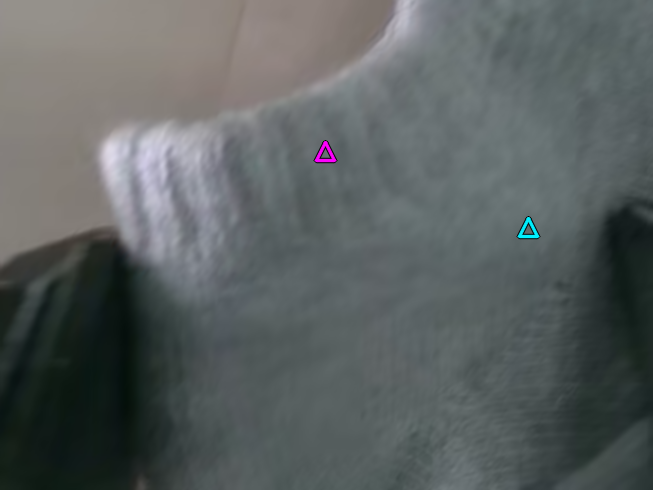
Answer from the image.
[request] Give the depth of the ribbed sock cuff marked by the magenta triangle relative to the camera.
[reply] It's roughly 85 millimetres from the lens.
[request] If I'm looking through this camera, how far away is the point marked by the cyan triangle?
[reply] 99 millimetres or so.
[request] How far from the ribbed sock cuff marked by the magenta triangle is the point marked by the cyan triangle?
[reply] Somewhere around 27 millimetres.
